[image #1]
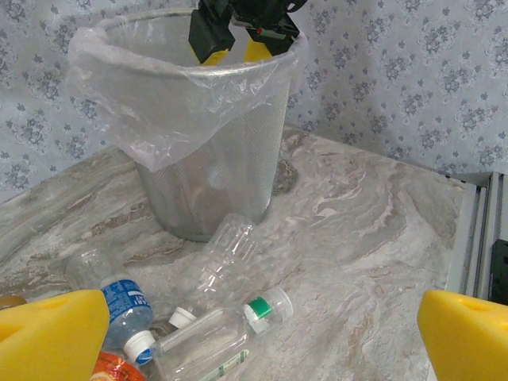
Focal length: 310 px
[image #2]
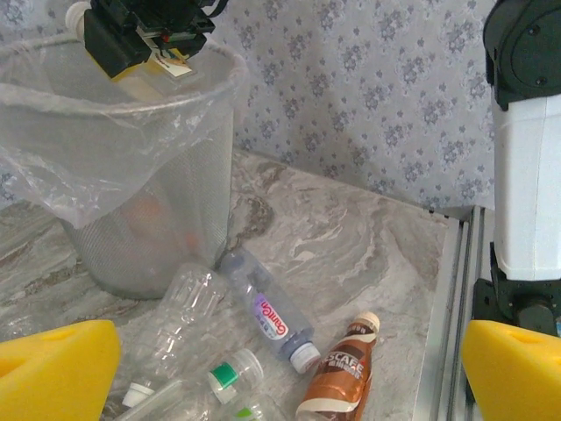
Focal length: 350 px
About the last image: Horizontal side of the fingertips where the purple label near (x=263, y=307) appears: left
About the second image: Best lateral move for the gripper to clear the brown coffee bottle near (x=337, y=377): left.
